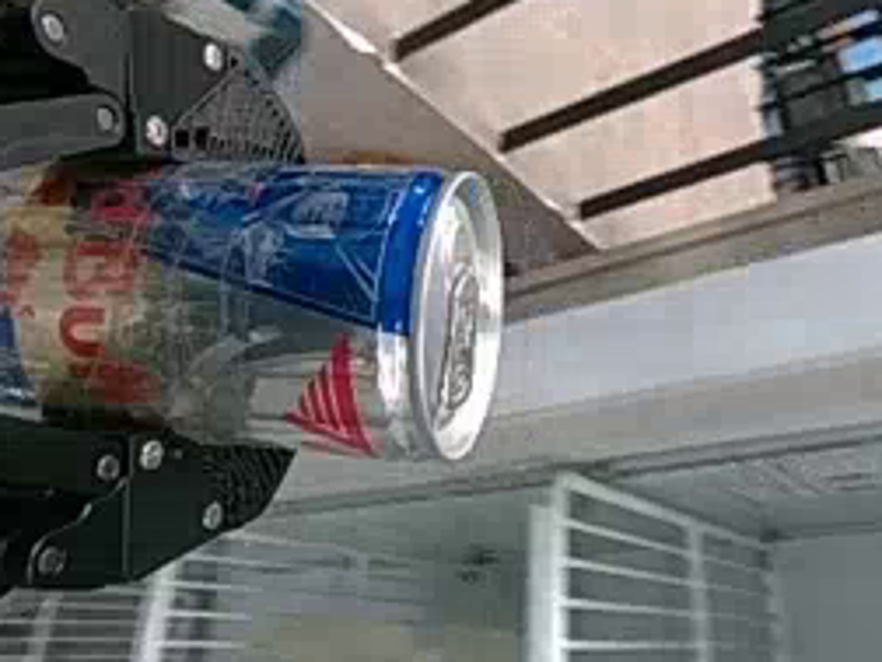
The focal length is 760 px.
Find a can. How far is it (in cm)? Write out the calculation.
Position in the image: (222, 299)
Opposite edges: (203, 440), (213, 164)
Size in the image = sqrt((213 - 203)^2 + (440 - 164)^2) = 276 px
True size: about 5.0 cm
Distance = focal length * true size / size in the image = 760 * 5.0 / 276 = 13.8 cm
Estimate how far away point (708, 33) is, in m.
2.92
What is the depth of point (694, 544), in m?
0.46
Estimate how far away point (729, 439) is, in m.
0.33
